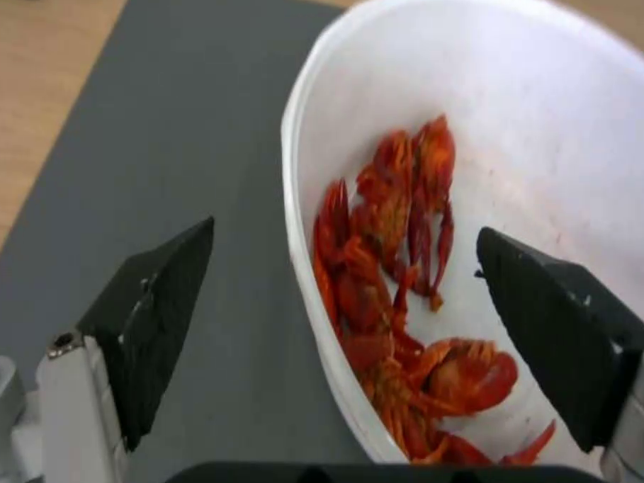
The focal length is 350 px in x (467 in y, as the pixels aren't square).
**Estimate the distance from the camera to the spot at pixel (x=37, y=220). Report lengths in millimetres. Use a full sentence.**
The z-distance from the camera to the spot at pixel (x=37, y=220) is 218 millimeters.

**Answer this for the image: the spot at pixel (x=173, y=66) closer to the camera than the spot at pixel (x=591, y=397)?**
no

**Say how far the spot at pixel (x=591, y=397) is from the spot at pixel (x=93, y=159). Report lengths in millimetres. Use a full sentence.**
Between the spot at pixel (x=591, y=397) and the spot at pixel (x=93, y=159), the distance is 286 millimeters.

